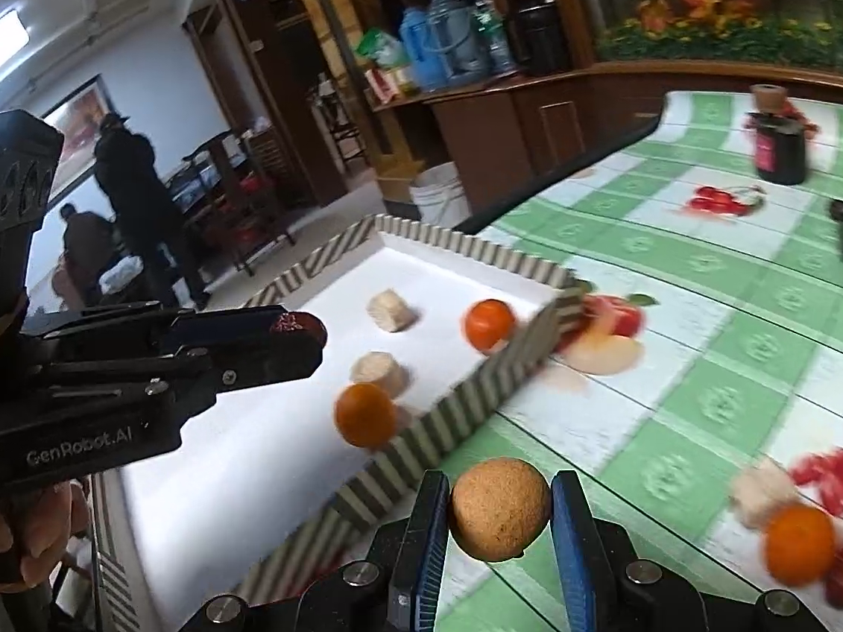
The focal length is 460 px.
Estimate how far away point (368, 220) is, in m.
0.383
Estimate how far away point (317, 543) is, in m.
0.187
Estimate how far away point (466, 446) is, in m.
0.235
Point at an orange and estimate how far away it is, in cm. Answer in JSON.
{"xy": [800, 537], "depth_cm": 12.7}
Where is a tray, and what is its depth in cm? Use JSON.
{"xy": [261, 497], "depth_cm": 23.7}
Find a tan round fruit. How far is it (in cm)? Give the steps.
Pixel: (501, 500)
Endpoints: (500, 457), (500, 560)
Size in pixels = 560 − 457 = 103 px
True size ≈ 2.6 cm
Distance from the camera = focal length × true size ÷ size in pixels = 460 × 2.6 ÷ 103 = 11.6 cm
